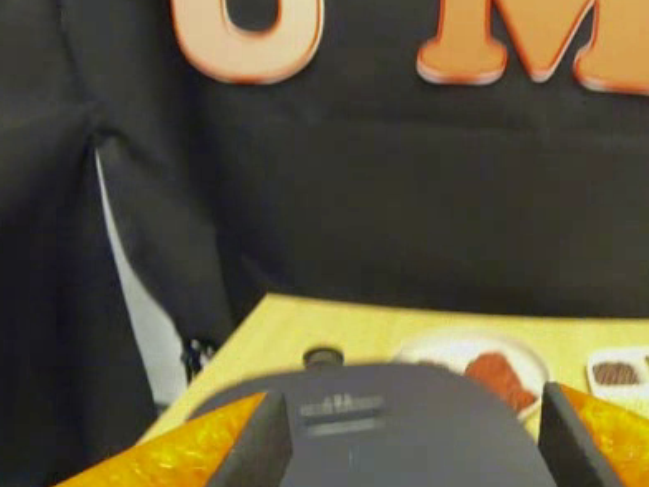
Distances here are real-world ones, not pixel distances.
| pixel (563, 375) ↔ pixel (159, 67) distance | 83.9 cm |
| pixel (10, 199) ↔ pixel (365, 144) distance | 58.4 cm |
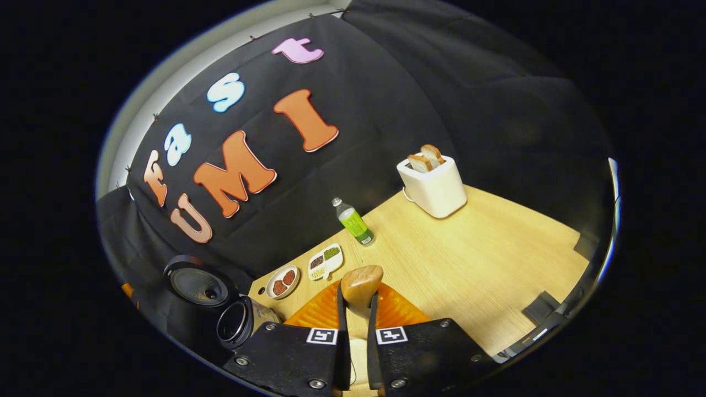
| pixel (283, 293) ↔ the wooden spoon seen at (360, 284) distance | 60.6 cm |
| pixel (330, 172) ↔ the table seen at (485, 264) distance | 63.7 cm |
